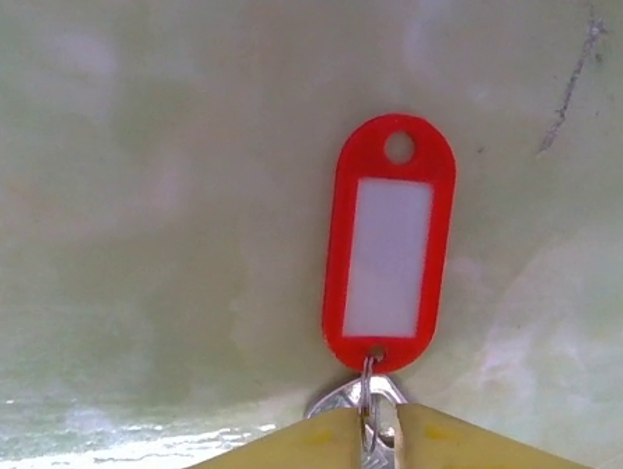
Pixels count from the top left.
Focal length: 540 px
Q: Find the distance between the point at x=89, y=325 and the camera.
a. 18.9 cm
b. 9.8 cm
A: b
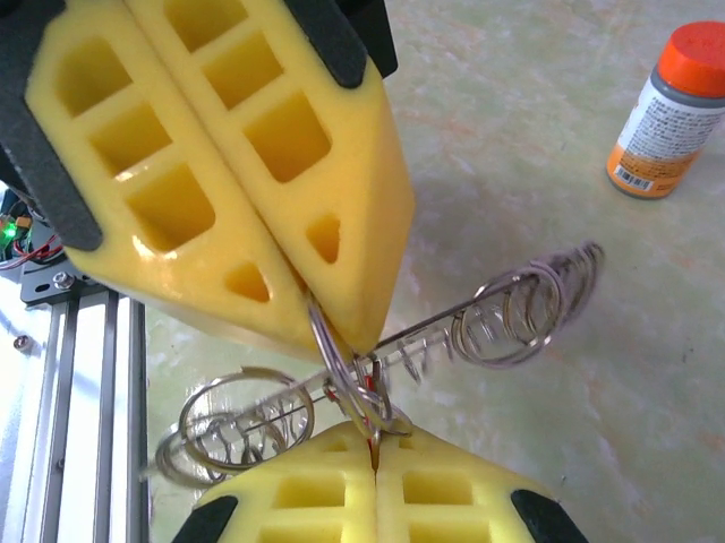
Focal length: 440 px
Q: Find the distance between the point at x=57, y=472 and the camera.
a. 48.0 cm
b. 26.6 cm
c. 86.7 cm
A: b
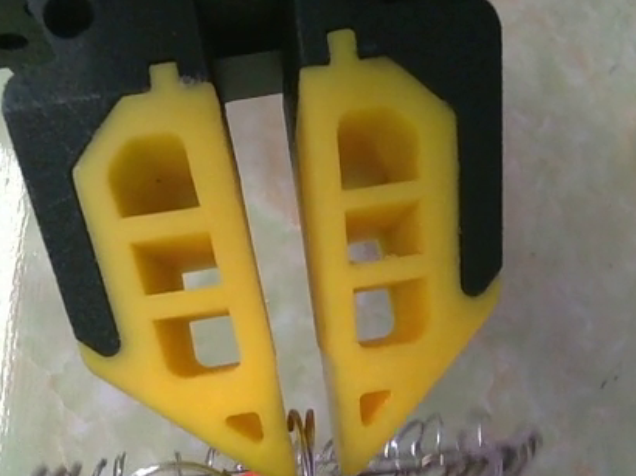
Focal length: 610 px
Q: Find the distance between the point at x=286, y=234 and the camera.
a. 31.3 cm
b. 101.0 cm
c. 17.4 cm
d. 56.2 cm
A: a
